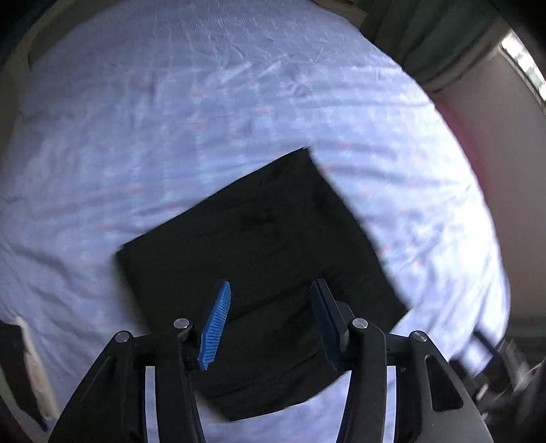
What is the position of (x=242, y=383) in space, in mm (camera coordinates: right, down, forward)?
(-32, 175, 195)

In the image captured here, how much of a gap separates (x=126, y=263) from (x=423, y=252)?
16.25 inches

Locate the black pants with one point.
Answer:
[259,259]

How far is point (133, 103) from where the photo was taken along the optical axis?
0.269 metres

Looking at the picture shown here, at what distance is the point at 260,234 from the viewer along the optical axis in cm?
23.4

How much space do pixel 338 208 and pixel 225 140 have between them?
0.178 metres

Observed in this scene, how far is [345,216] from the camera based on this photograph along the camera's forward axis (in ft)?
0.837

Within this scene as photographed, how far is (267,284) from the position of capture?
8.79 inches

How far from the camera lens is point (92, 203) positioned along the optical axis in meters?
0.224

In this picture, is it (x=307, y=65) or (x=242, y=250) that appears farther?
(x=307, y=65)

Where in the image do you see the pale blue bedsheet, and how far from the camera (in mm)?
(170, 119), 267 mm

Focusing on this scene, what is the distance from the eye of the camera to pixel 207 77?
0.969ft

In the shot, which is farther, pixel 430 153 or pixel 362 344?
pixel 430 153

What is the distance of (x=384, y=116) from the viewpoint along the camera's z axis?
316 mm

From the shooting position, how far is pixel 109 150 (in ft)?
0.804

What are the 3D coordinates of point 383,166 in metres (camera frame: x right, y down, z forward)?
(0.178, -0.101, 0.284)

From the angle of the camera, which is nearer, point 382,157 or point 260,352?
point 260,352

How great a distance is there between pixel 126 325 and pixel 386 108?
22.56 inches

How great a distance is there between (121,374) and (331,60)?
568mm

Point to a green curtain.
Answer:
(436,37)
